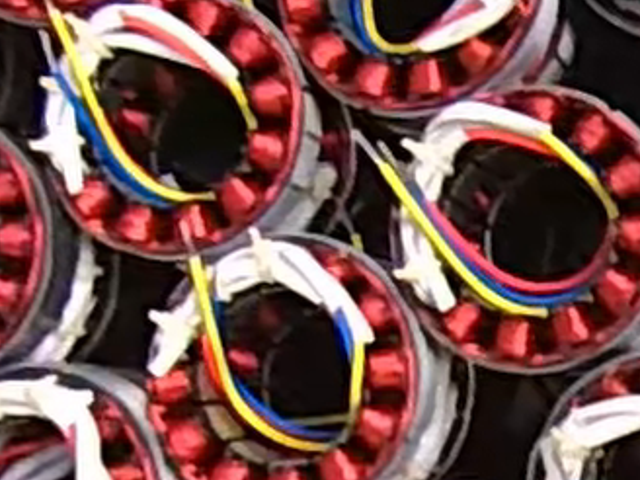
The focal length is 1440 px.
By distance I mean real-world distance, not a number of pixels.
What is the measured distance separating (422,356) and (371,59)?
0.096m

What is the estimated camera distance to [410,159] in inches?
17.24

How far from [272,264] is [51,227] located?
0.075 m

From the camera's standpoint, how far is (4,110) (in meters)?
0.526

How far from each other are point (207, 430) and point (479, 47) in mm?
145

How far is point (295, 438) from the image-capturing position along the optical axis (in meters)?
0.478

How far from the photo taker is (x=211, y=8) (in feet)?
1.512

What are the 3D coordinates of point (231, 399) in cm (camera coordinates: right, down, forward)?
(-2.8, 5.1, 46.8)

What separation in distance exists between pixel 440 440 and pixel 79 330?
0.127 meters

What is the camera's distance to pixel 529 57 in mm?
471

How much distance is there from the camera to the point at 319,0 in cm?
46.0

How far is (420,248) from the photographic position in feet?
1.448

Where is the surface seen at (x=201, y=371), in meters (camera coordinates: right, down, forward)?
(-0.037, 0.042, 0.462)

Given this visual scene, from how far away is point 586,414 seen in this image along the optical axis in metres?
0.416

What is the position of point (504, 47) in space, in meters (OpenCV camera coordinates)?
(0.057, -0.060, 0.444)

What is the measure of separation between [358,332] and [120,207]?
0.090 m

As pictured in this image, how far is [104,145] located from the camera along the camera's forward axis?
47.2 centimetres
